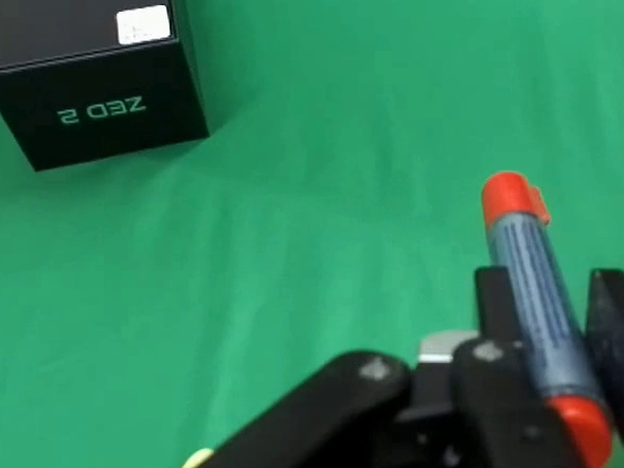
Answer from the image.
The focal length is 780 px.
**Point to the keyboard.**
no keyboard visible

